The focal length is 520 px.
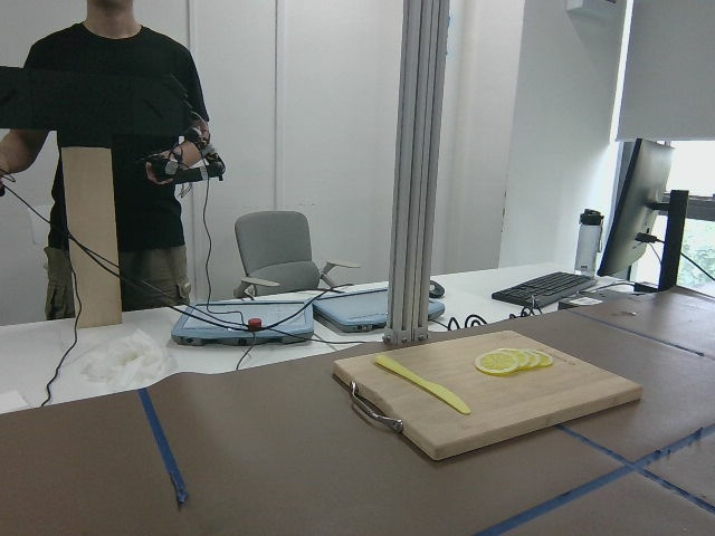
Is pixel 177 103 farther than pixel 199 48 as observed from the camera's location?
No

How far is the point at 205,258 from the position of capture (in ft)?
8.502

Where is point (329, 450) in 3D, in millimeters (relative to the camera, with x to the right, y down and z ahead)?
(-30, 183, 530)

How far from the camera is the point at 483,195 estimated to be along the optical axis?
2.754m

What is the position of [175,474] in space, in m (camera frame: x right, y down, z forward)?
(-0.170, 0.190, 0.485)

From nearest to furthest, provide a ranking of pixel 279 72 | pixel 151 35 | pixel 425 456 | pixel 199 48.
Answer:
1. pixel 425 456
2. pixel 151 35
3. pixel 199 48
4. pixel 279 72

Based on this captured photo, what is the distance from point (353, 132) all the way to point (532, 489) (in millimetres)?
2583

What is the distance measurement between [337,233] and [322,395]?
2.345 metres

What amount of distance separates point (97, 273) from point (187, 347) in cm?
29.0

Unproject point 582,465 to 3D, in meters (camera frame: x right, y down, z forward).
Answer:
(0.224, 0.194, 0.518)

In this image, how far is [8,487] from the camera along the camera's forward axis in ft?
1.501

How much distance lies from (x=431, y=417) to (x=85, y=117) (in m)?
0.959

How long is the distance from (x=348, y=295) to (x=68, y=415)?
85.0 cm

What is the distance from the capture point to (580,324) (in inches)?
37.89

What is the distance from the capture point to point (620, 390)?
649 mm

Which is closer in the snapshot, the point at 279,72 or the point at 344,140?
the point at 279,72

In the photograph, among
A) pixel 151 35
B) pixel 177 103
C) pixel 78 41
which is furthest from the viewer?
pixel 151 35

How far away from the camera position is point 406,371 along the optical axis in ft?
2.186

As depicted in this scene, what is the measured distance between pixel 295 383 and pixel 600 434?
1.205 ft

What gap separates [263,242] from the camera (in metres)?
2.306

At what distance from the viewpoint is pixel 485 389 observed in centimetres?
63.9

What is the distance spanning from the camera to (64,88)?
41.41 inches

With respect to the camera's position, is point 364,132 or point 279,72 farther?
point 364,132
